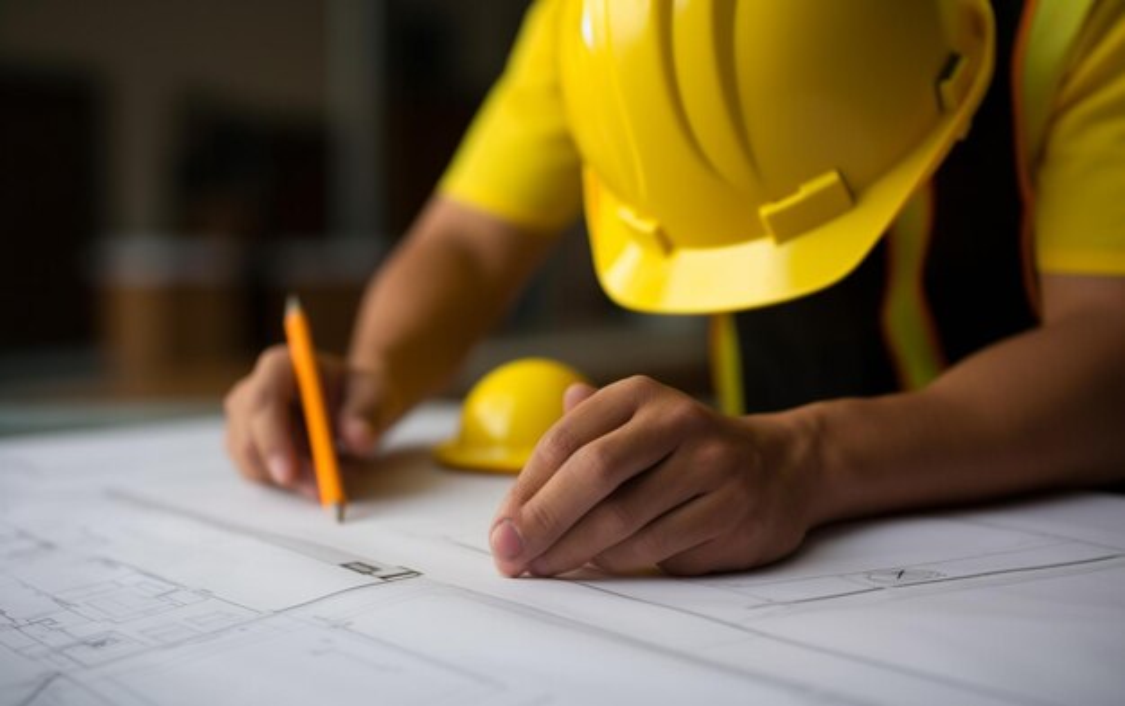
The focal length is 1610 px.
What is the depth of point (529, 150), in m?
1.177
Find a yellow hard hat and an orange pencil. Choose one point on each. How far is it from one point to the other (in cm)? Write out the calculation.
Yellow hard hat: at (507, 415), depth ≈ 97.3 cm
Orange pencil: at (313, 408), depth ≈ 89.7 cm
Offset across the image ≈ 10.6 cm
Depth offset = 97.3 - 89.7 = 7.6 cm
Distance = √(offset across the image² + depth offset²) = √(10.6² + 7.6²) = 13.0 cm
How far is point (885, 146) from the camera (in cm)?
85.6
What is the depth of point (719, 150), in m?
0.859
